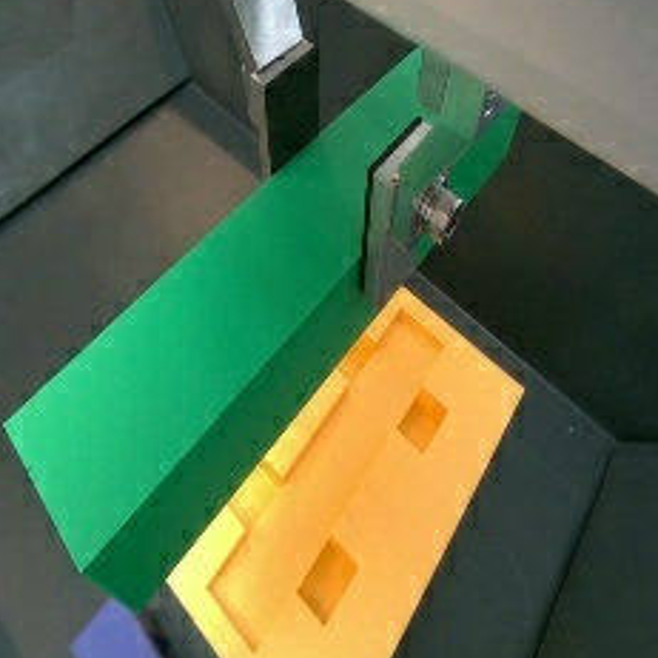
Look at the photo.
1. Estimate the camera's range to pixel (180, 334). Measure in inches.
4.5 in
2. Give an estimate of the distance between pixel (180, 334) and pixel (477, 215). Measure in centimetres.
28.9 cm
